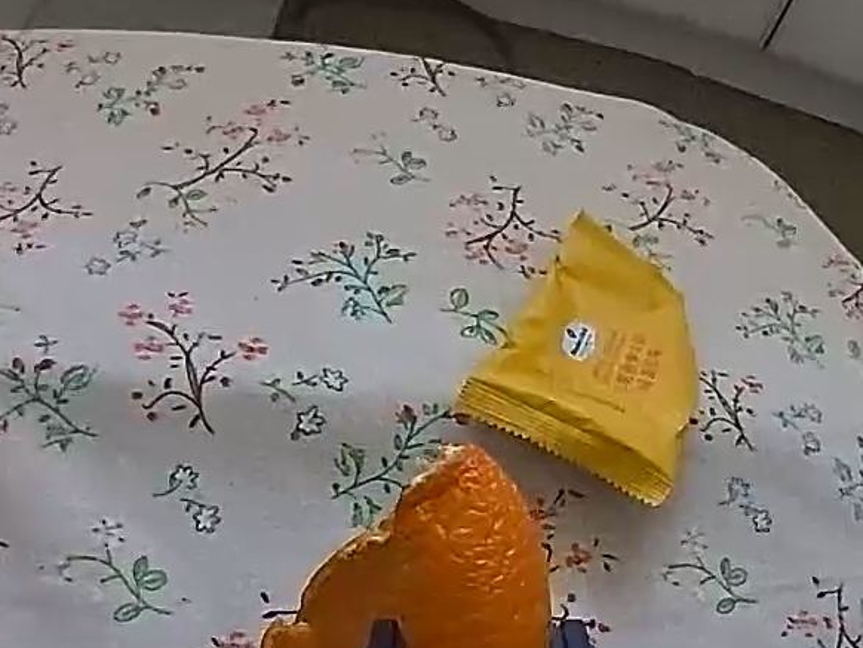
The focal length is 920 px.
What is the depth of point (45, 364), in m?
0.273
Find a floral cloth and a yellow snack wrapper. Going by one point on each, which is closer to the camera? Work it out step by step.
Floral cloth: at (126, 319), depth ≈ 29.8 cm
Yellow snack wrapper: at (596, 372), depth ≈ 33.3 cm
Depths: 29.8 < 33.3
Closer: floral cloth
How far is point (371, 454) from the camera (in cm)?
30.0
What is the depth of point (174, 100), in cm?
37.2
